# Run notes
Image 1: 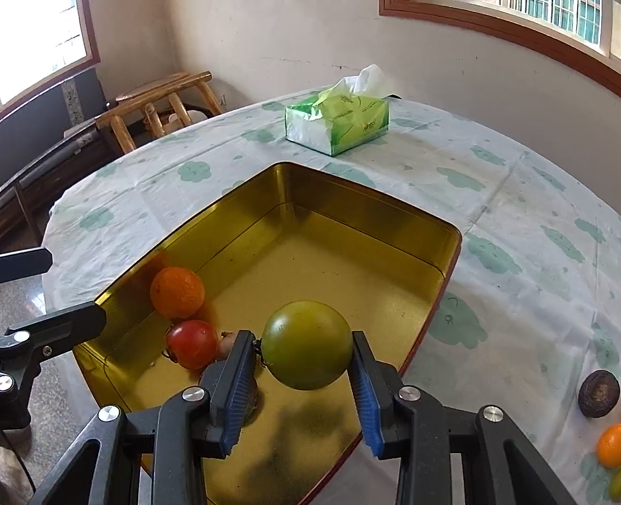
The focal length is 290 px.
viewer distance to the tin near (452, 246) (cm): 19.2
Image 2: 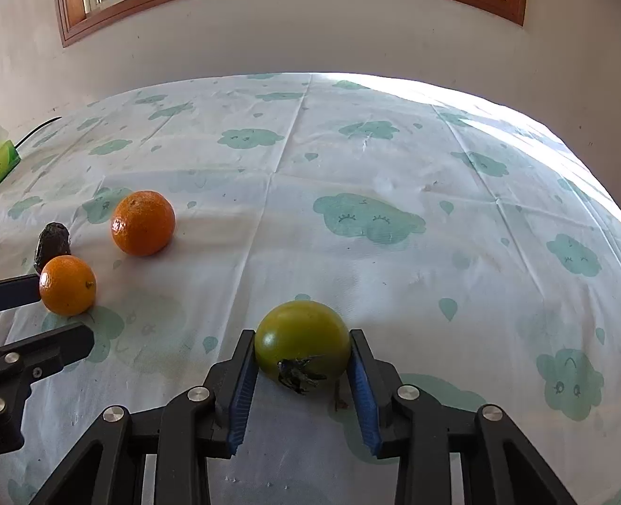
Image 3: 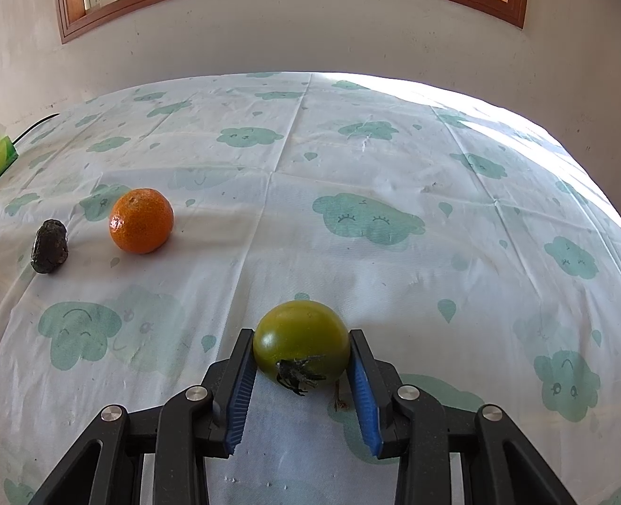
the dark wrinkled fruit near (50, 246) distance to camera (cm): 13.2
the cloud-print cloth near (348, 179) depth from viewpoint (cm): 20.9
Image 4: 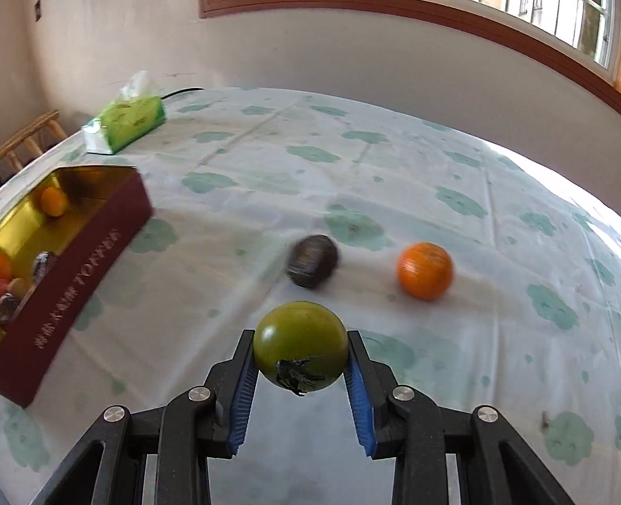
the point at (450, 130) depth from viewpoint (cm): 45.2
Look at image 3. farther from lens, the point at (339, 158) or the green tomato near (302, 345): point at (339, 158)
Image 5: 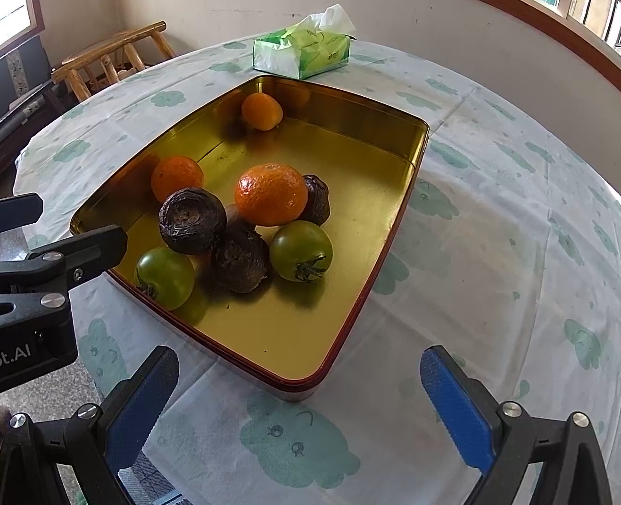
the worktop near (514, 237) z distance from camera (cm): 21.9
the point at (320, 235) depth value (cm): 16.1
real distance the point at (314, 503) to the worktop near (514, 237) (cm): 25.8
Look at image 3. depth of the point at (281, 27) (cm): 61.2
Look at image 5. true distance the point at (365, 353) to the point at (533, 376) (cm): 13.1
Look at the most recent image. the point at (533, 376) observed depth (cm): 14.6
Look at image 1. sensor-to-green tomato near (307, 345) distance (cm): 9.6
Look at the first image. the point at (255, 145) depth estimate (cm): 39.4
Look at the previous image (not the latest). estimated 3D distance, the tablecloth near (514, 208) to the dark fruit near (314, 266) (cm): 28.3
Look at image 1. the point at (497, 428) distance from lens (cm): 5.6
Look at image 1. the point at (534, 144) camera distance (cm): 62.2
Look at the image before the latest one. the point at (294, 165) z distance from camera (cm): 32.0
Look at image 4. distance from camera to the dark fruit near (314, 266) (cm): 18.6
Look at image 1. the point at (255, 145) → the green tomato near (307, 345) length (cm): 36.0
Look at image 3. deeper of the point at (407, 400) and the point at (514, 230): point at (514, 230)
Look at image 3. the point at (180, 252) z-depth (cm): 15.8
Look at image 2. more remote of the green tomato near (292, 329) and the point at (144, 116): point at (144, 116)
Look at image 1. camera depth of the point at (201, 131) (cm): 45.3
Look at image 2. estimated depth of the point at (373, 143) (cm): 25.1
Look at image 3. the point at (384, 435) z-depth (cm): 6.4
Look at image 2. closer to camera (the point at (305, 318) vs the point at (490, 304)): point at (305, 318)
